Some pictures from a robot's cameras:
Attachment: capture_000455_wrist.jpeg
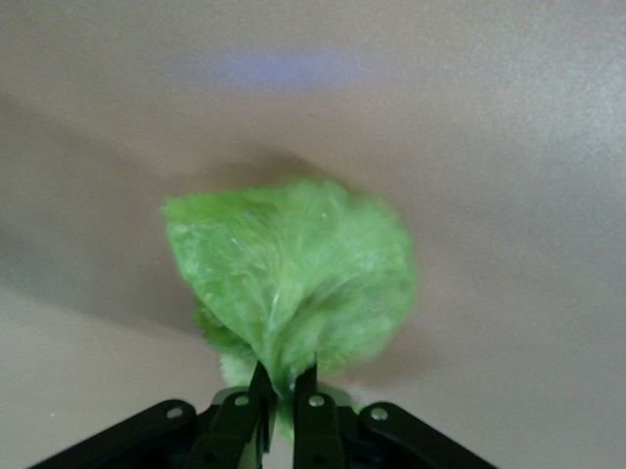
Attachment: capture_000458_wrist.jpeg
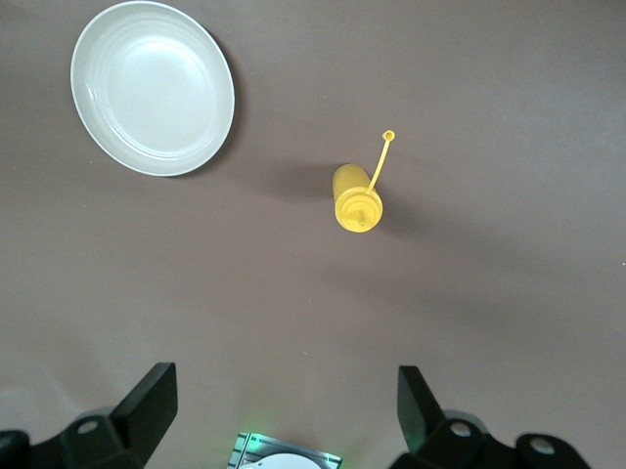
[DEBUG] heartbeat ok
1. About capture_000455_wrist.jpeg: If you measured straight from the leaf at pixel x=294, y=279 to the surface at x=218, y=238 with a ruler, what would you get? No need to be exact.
31 mm.
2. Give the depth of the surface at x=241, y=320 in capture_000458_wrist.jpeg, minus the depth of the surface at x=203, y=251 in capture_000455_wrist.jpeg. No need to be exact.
455 mm.
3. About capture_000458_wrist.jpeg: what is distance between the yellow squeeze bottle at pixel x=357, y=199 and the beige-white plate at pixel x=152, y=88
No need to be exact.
306 mm.
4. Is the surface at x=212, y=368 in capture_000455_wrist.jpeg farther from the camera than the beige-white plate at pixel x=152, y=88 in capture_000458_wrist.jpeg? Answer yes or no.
No.
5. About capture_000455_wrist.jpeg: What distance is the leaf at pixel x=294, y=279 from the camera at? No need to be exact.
133 mm.
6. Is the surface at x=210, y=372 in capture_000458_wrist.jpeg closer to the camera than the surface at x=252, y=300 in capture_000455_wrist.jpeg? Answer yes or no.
No.
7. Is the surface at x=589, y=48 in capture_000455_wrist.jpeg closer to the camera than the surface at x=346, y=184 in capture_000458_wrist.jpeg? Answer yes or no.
Yes.
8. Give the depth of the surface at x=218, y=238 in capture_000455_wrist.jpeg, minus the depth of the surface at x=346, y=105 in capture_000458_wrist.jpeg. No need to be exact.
-340 mm.
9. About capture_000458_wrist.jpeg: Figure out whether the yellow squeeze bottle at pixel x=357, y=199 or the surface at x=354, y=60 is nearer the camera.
The yellow squeeze bottle at pixel x=357, y=199.
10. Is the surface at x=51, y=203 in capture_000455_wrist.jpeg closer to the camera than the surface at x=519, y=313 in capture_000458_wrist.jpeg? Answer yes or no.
Yes.
